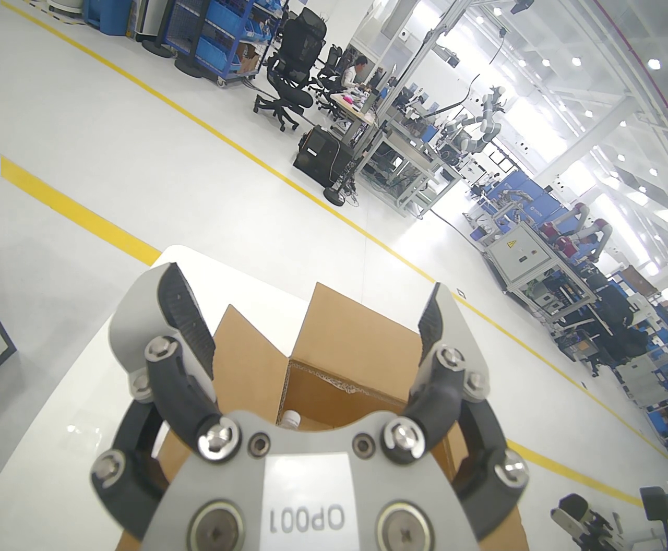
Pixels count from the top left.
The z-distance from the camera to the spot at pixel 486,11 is 4.38 m.
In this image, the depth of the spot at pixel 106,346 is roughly 0.37 m.
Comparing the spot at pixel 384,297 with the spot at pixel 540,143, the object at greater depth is the spot at pixel 540,143.
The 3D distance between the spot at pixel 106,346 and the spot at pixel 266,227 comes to 1.56 m.
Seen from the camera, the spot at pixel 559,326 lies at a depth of 4.21 m.
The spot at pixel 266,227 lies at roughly 1.86 m from the camera.
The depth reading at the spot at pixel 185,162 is 1.83 m.
